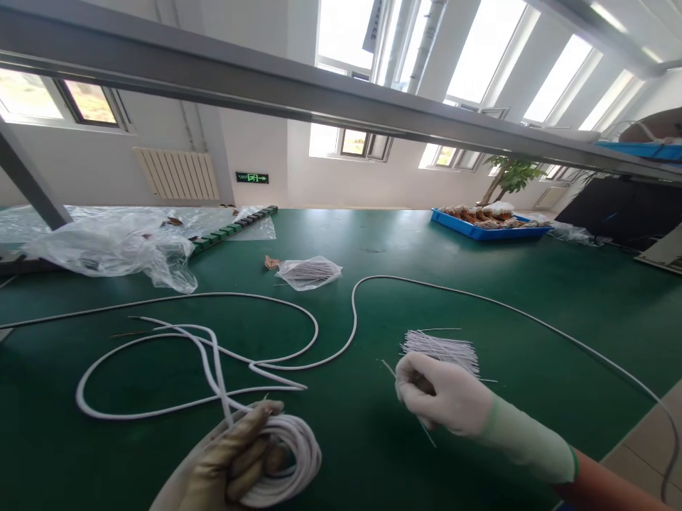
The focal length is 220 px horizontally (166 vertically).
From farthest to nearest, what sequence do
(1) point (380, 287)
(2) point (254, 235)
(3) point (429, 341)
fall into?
(2) point (254, 235) → (1) point (380, 287) → (3) point (429, 341)

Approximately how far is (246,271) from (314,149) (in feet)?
8.88

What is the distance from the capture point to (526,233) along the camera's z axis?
103.2 cm

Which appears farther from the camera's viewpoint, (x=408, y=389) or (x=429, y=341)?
(x=429, y=341)

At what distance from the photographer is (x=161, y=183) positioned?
2503mm

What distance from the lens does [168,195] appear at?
8.598ft

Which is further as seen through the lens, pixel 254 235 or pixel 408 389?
pixel 254 235

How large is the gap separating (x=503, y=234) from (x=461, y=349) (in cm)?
88.9

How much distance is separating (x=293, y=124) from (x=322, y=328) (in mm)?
2715

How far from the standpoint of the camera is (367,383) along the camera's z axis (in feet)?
1.16

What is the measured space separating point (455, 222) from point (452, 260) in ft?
1.32

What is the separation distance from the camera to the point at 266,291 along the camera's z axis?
525 mm

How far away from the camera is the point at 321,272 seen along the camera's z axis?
1.691 feet

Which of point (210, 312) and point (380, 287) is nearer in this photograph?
point (210, 312)

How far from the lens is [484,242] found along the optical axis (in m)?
1.03

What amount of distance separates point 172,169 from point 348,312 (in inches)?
116.80

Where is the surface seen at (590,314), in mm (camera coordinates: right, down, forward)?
(744, 235, 621)

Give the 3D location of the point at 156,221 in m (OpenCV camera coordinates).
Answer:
(-0.463, -0.115, 0.588)

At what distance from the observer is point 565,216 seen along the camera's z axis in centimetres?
138.8

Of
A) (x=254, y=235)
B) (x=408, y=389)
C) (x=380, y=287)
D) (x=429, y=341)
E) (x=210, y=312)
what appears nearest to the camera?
(x=408, y=389)

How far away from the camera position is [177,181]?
2.50 meters

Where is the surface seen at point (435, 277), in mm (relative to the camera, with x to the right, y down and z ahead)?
(285, 87, 652)

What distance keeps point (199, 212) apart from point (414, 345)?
970mm
